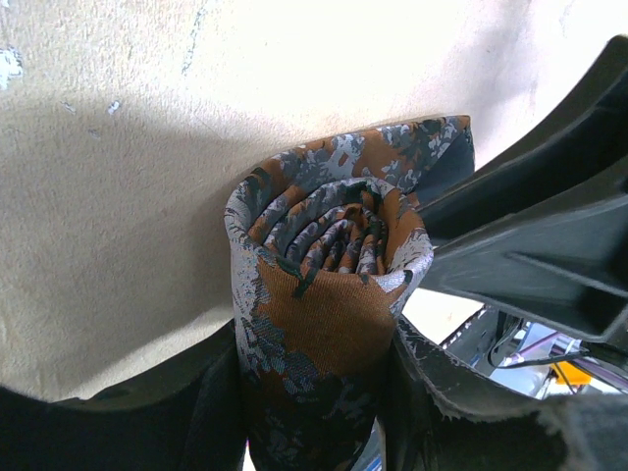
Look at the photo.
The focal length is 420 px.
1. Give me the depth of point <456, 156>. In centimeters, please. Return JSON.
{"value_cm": 22}
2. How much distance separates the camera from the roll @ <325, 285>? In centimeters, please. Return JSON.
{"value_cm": 9}
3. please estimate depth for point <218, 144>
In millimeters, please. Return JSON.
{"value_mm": 135}
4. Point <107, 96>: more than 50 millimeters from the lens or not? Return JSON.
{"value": true}
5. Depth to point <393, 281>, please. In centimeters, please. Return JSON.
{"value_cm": 9}
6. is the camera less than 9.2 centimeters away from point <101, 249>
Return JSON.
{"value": false}
